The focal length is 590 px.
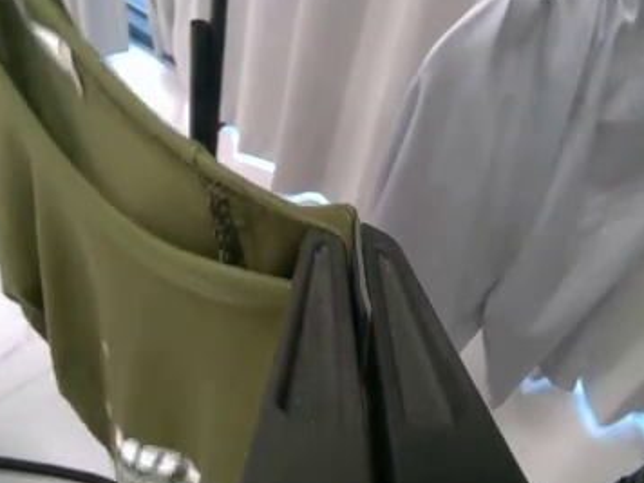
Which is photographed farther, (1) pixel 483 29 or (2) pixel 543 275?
(2) pixel 543 275

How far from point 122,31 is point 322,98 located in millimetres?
928

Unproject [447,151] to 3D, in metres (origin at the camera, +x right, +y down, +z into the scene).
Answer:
(0.090, -0.066, 0.429)

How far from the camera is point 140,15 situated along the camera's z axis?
2.08m

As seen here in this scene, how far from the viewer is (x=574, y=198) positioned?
524 millimetres

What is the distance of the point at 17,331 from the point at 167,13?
3.756 feet

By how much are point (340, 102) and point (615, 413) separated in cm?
96.9

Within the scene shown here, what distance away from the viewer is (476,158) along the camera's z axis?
44.0 cm

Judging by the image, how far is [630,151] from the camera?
0.52 meters

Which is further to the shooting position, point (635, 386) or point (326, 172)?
point (326, 172)

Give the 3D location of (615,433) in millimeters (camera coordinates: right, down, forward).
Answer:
(654, 428, 1307)

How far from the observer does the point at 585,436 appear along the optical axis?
129.4 cm

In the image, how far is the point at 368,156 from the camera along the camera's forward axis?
1.47 meters

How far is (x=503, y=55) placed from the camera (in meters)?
0.38

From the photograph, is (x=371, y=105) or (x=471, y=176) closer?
(x=471, y=176)

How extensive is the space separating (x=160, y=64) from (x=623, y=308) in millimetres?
1650

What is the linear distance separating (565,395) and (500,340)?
806mm

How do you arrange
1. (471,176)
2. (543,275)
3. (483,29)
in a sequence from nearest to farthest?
(483,29) < (471,176) < (543,275)

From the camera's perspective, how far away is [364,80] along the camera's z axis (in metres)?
1.41

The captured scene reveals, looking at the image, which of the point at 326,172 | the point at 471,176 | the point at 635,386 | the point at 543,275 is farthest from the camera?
the point at 326,172

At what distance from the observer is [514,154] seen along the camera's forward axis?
45.0cm

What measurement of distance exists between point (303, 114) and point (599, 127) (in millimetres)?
1121

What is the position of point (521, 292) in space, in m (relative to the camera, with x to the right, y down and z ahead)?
(0.199, 0.051, 0.591)
